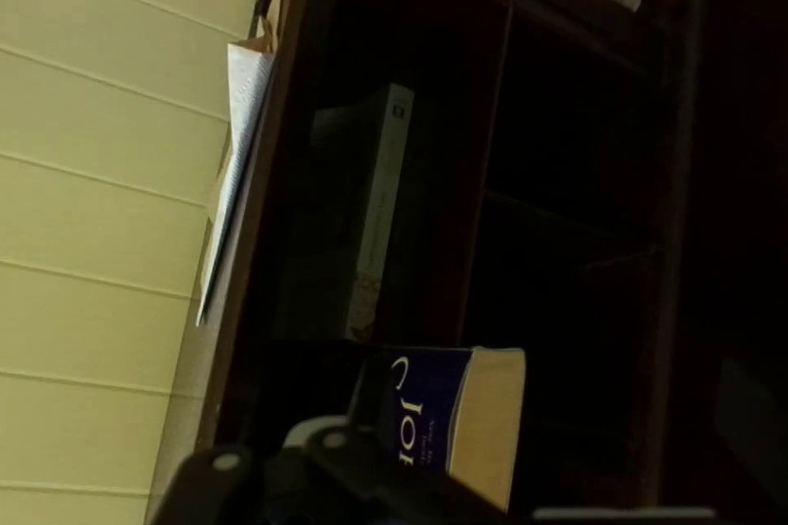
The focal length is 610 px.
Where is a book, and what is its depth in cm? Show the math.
Location: (348, 176)
Edge pixels: (319, 339), (361, 100)
Apparent size = √((361 - 319)² + (339 - 100)²) = 243 px
Actual size ≈ 19.3 cm
Distance = focal length · actual size / apparent size = 610 · 19.3 / 243 = 48.4 cm
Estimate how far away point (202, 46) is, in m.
0.535
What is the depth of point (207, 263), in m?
0.386
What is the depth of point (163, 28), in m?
0.521
